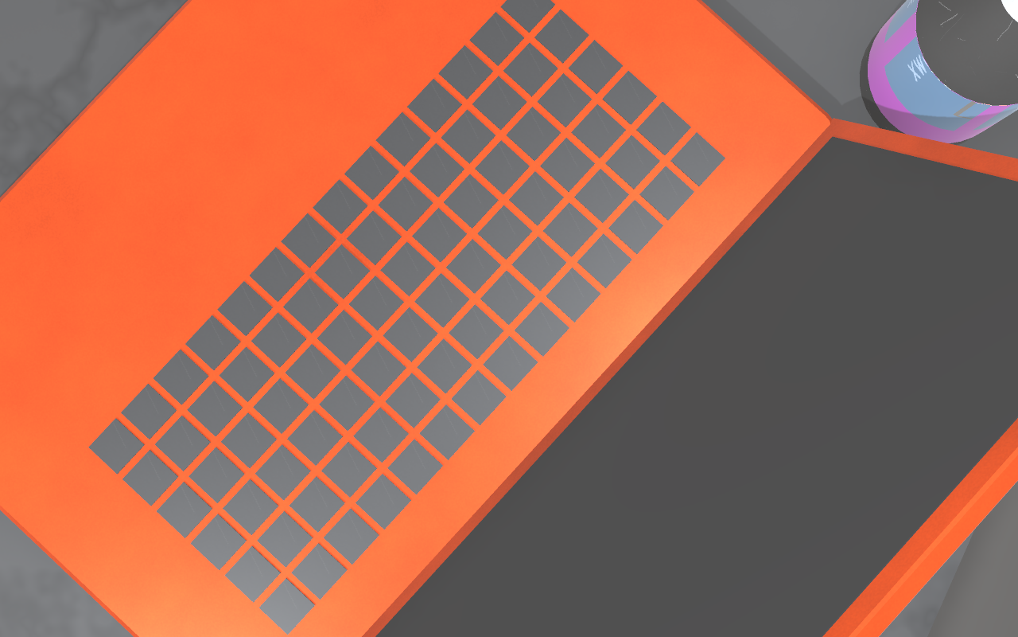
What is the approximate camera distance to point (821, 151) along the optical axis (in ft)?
1.997

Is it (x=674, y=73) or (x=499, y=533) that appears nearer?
(x=499, y=533)

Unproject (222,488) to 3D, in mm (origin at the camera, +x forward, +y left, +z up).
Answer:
(609, 116, -69)

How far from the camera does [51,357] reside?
613 mm

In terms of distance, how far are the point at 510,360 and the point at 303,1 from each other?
0.564 feet

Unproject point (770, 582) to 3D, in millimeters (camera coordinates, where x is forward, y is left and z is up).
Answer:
(454, -79, -80)

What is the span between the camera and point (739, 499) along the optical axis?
19.38 inches

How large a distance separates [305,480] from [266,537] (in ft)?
0.089

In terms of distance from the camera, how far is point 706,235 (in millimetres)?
617

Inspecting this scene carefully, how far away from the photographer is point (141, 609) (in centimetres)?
60.6

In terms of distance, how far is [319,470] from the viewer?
0.610m

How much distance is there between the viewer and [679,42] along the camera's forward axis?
0.623 m

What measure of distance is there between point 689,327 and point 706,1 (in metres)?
0.146

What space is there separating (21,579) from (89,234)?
14.5 cm

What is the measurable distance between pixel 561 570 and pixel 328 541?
0.116 m

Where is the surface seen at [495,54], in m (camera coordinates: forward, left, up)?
(0.621, 0.006, 0.109)

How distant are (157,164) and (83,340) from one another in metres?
0.078

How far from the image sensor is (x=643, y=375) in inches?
23.16

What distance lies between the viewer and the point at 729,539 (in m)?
0.482
